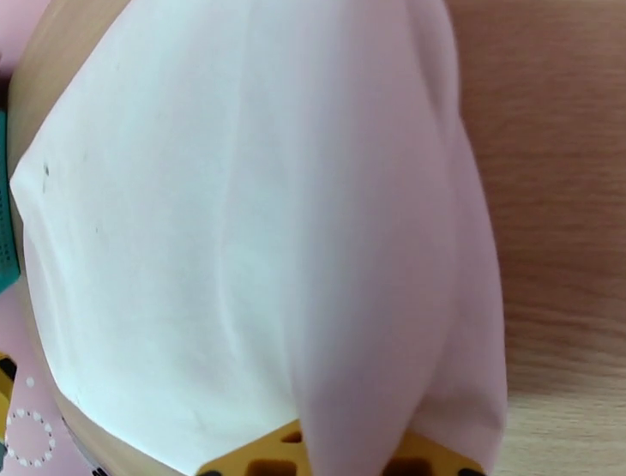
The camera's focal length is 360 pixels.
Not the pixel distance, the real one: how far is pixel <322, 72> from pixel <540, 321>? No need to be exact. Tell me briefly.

My estimate is 86mm.

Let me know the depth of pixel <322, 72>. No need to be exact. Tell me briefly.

86mm from the camera.

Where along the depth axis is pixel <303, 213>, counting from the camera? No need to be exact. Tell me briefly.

Roughly 96mm from the viewpoint.

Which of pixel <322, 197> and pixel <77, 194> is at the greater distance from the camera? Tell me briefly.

I'd go with pixel <77, 194>.

